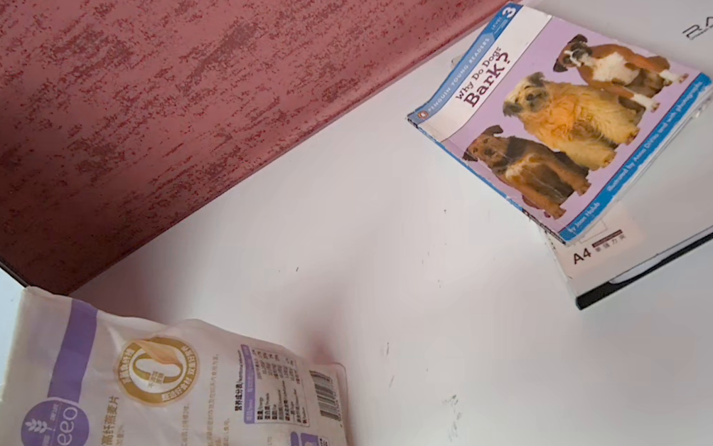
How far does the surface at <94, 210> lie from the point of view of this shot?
Approximately 767 millimetres
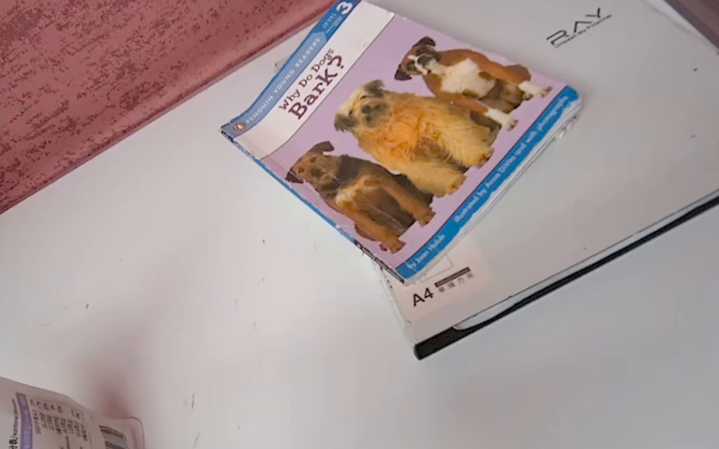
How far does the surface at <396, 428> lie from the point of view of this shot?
Approximately 313 millimetres
